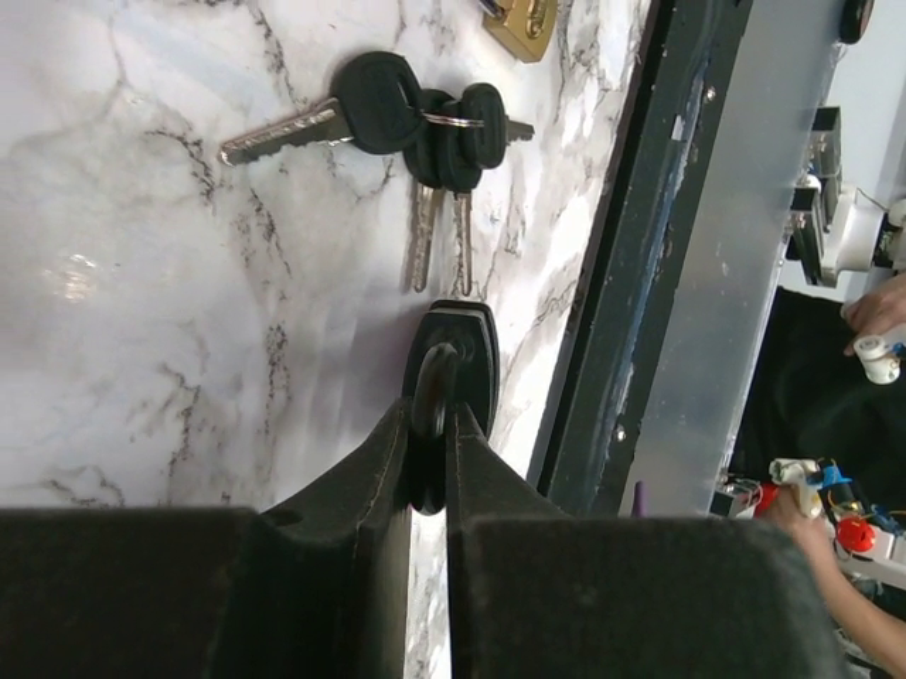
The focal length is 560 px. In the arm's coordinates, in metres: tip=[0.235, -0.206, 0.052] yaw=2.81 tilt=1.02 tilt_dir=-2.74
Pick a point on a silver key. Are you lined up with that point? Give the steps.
Silver key: pixel (319, 126)
Going straight down, the gripper lands at: (339, 385)
Gap right in the picture ≈ -0.007 m
Gap up in the picture ≈ 0.075 m
Picture right, in the arm's axes = (cos(yaw), sin(yaw)) = (cos(2.81), sin(2.81)) = (-0.946, 0.326)
Picture up, in the arm's axes = (-sin(yaw), cos(yaw)) = (-0.326, -0.946)
Move = gap right × picture right + gap up × picture up = -0.007 × (-0.946, 0.326) + 0.075 × (-0.326, -0.946) = (-0.018, -0.073) m
Target = tip + move = (0.235, -0.206) + (-0.018, -0.073) = (0.217, -0.279) m
Length of the move = √((-0.018)² + (-0.073)²) = 0.075 m
Lined up (within 0.02 m)? 0.075 ≥ 0.02, so no
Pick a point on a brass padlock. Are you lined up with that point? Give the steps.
Brass padlock: pixel (520, 24)
Going straight down, the gripper lands at: (339, 385)
Gap right in the picture ≈ 0.076 m
Gap up in the picture ≈ 0.115 m
Picture right, in the arm's axes = (cos(yaw), sin(yaw)) = (cos(2.81), sin(2.81)) = (-0.946, 0.326)
Picture up, in the arm's axes = (-sin(yaw), cos(yaw)) = (-0.326, -0.946)
Move = gap right × picture right + gap up × picture up = 0.076 × (-0.946, 0.326) + 0.115 × (-0.326, -0.946) = (-0.109, -0.084) m
Target = tip + move = (0.235, -0.206) + (-0.109, -0.084) = (0.126, -0.290) m
Length of the move = √((-0.109)² + (-0.084)²) = 0.138 m
Lined up (within 0.02 m)? 0.138 ≥ 0.02, so no
